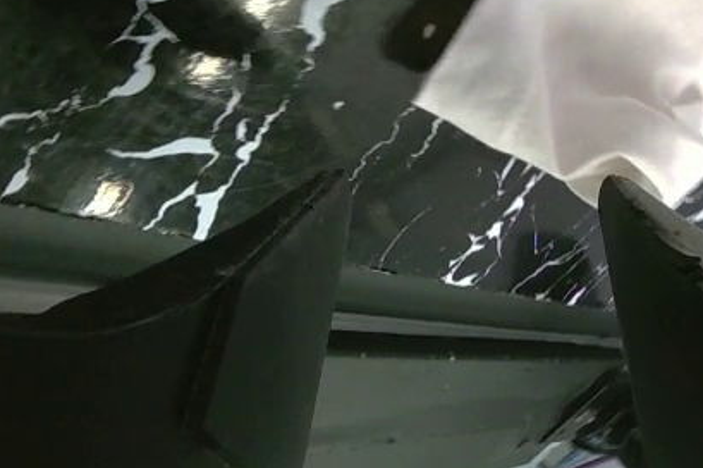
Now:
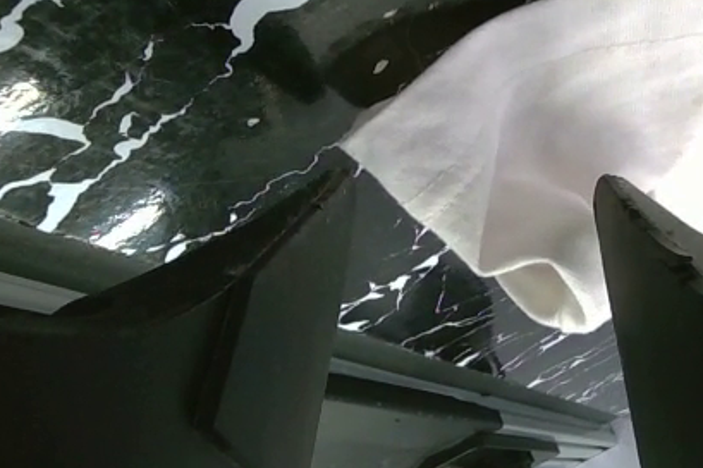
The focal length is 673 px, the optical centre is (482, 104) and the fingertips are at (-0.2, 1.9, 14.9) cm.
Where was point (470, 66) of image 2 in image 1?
[500, 5]
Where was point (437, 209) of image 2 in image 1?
[509, 131]
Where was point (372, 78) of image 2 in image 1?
[424, 43]
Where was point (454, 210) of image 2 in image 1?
[524, 129]
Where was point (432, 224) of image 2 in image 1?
[509, 147]
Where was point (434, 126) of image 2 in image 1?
[486, 63]
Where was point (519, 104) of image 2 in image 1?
[552, 30]
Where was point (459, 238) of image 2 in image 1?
[536, 150]
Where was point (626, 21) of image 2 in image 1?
out of view
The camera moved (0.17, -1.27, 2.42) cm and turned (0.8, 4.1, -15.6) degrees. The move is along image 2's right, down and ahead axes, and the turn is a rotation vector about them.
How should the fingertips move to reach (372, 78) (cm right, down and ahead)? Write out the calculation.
In image 1: (424, 43)
Lens distortion: small
With the camera's turn undone = (424, 43) rotated by (-0.8, -4.1, 15.6) degrees = (393, 32)
Disparity in y = 32 − 78 = -46 px
Pixels from centre = 32 − 104 = -72 px
Depth = (focal length × move down − pixels from centre × move ahead) ÷ disparity = (673 × (-1.27) − (-72) × 2.42) ÷ (-46) = (-854.71 − (-174.24)) ÷ (-46) = -680.47 ÷ (-46) = 14.8 cm
Right of the camera = (x − centre x) × depth ÷ focal length = (372 − 482) × 14.8 ÷ 673 = -2.4 cm
Down from the camera = (y − centre y) × depth ÷ focal length = (78 − 104) × 14.8 ÷ 673 = -0.6 cm
Offset = (right, down, depth) − fingertips = (-2.4, -0.6, 14.8) − (-0.2, 1.9, 14.9) = (-2.2, -2.5, -0.1) cm
If I closed now, would that point be between the fingertips? no
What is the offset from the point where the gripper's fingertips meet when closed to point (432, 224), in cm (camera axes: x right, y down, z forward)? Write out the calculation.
In image 1: (509, 147)
Lens distortion: small
With the camera's turn undone = (509, 147) rotated by (-0.8, -4.1, 15.6) degrees = (448, 156)
Disparity in y = 156 − 224 = -68 px
Pixels from centre = 156 − 104 = 52 px
Depth = (focal length × move down − pixels from centre × move ahead) ÷ disparity = (673 × (-1.27) − 52 × 2.42) ÷ (-68) = (-854.71 − 125.84) ÷ (-68) = -980.55 ÷ (-68) = 14.4 cm
Right of the camera = (x − centre x) × depth ÷ focal length = (432 − 482) × 14.4 ÷ 673 = -1.1 cm
Down from the camera = (y − centre y) × depth ÷ focal length = (224 − 104) × 14.4 ÷ 673 = 2.6 cm
Offset = (right, down, depth) − fingertips = (-1.1, 2.6, 14.4) − (-0.2, 1.9, 14.9) = (-0.9, 0.7, -0.5) cm
If I closed now, would that point be between the fingertips? yes
